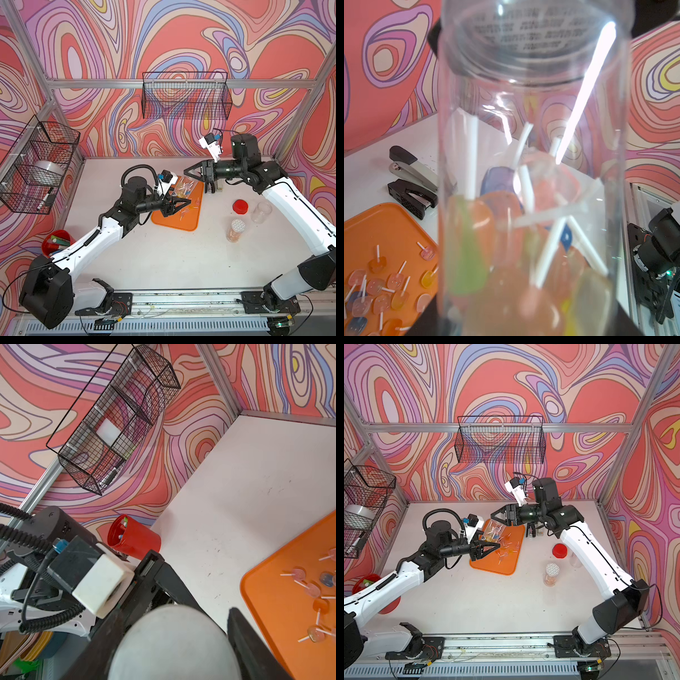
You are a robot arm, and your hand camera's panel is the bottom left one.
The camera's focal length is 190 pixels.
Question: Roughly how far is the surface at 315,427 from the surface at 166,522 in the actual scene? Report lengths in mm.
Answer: 527 mm

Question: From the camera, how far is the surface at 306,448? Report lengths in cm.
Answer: 47.0 cm

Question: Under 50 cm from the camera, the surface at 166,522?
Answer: no

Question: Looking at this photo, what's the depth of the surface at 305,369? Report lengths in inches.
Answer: 17.4 in

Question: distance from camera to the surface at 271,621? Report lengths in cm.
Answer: 35.7 cm

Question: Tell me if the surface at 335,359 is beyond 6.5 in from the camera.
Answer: yes

